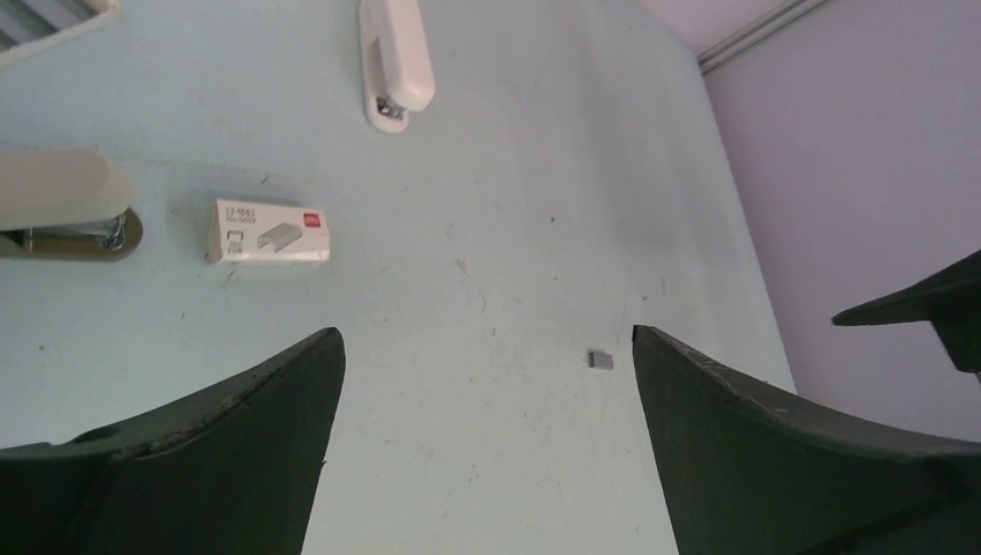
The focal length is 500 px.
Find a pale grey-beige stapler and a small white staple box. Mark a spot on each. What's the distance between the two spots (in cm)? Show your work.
Pale grey-beige stapler: pixel (60, 206), depth ≈ 16.8 cm
Small white staple box: pixel (268, 231), depth ≈ 24.5 cm
Gap in the image plane ≈ 3.7 cm
Depth gap = 24.5 − 16.8 = 7.7 cm
Straight-line distance = √(gap in the image plane² + depth gap²) = √(3.7² + 7.7²) = 8.5 cm
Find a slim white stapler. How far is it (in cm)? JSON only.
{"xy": [395, 64], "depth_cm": 30.7}
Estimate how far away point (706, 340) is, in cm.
57.2
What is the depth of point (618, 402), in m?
0.427
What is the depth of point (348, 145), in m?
0.316
